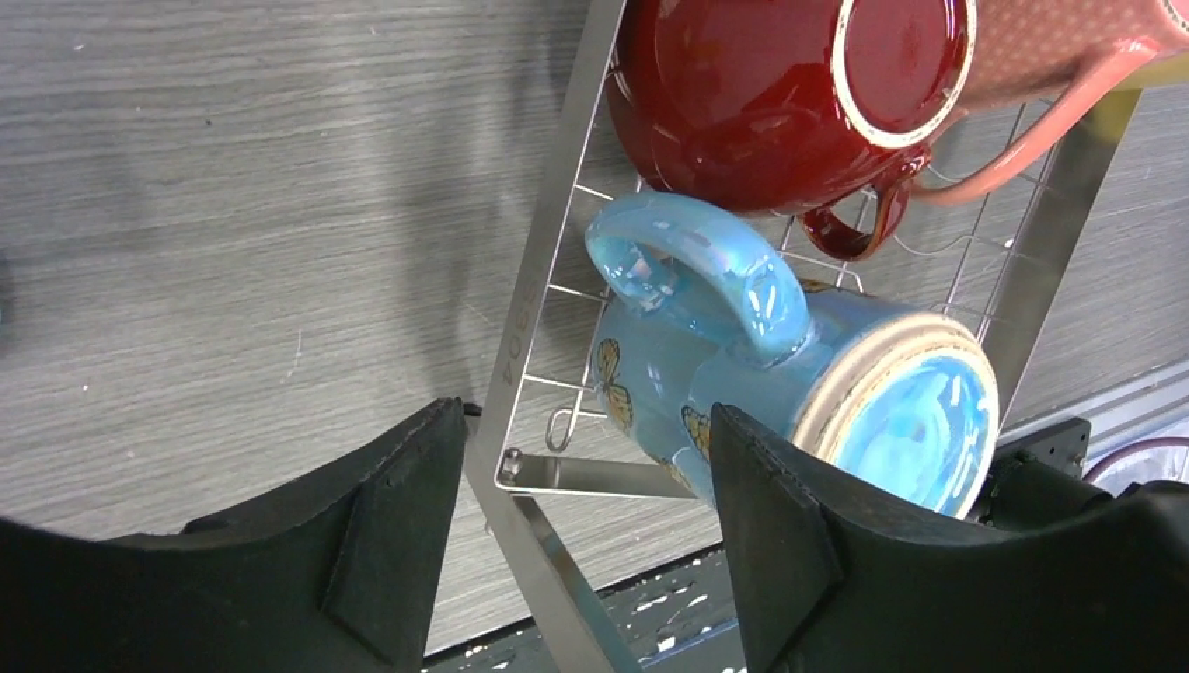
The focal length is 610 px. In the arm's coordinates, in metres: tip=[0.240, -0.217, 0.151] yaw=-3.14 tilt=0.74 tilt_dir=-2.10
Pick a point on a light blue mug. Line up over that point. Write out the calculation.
Light blue mug: at (853, 370)
Where the gripper would land: (459, 309)
Offset right in the image ≈ 0.061 m
Offset up in the image ≈ 0.010 m (measured parallel to the ground, though from here the point appears below the landing spot)
Image right, in the arm's axes = (cos(yaw), sin(yaw)) = (cos(-3.14), sin(-3.14)) = (-1.000, -0.002)
Image up, in the arm's axes = (-sin(yaw), cos(yaw)) = (0.002, -1.000)
Move = offset right × image right + offset up × image up = 0.061 × (-1.000, -0.002) + 0.010 × (0.002, -1.000) = (-0.061, -0.010) m
New position = tip + move = (0.240, -0.217) + (-0.061, -0.010) = (0.179, -0.227) m
Length of the move = √((-0.061)² + (-0.010)²) = 0.062 m
Lined up to begin with (within 0.02 m)? 0.062 ≥ 0.02, so no
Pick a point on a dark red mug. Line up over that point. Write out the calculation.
Dark red mug: at (781, 98)
Where the gripper would land: (459, 309)
Offset right in the image ≈ 0.068 m
Offset up in the image ≈ 0.078 m
Image right, in the arm's axes = (cos(yaw), sin(yaw)) = (cos(-3.14), sin(-3.14)) = (-1.000, -0.002)
Image up, in the arm's axes = (-sin(yaw), cos(yaw)) = (0.002, -1.000)
Move = offset right × image right + offset up × image up = 0.068 × (-1.000, -0.002) + 0.078 × (0.002, -1.000) = (-0.068, -0.078) m
New position = tip + move = (0.240, -0.217) + (-0.068, -0.078) = (0.172, -0.295) m
Length of the move = √((-0.068)² + (-0.078)²) = 0.103 m
Lined up to begin with (within 0.02 m)? 0.103 ≥ 0.02, so no
